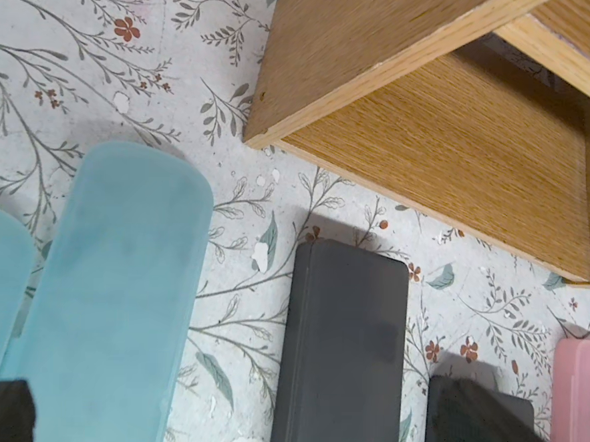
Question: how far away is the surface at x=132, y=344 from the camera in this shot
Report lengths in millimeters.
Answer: 212

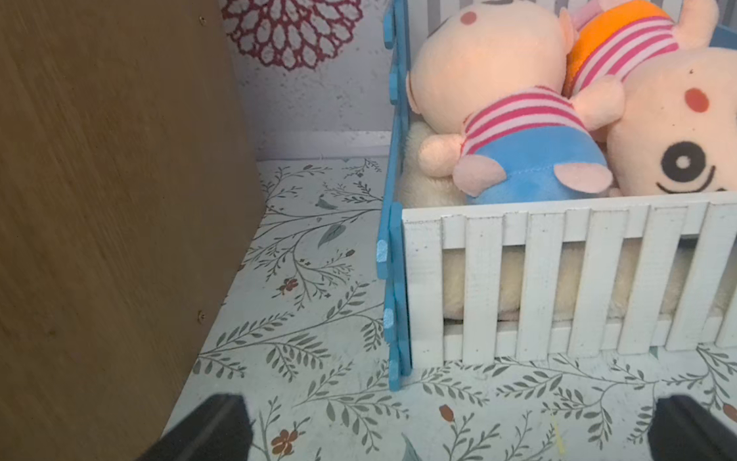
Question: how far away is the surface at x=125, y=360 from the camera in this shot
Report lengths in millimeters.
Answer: 242

